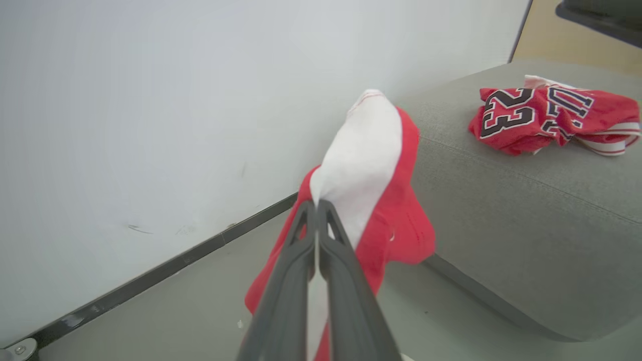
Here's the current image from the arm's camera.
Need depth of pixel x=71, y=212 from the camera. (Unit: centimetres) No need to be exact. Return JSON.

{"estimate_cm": 42}

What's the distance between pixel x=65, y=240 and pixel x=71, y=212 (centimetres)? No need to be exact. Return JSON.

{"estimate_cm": 6}

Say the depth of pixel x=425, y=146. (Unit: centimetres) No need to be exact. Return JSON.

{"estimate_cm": 45}

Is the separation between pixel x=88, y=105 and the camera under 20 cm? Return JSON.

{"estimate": false}

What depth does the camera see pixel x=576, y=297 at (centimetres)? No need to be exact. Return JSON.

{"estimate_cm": 32}

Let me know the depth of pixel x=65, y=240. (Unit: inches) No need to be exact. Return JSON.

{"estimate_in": 17}

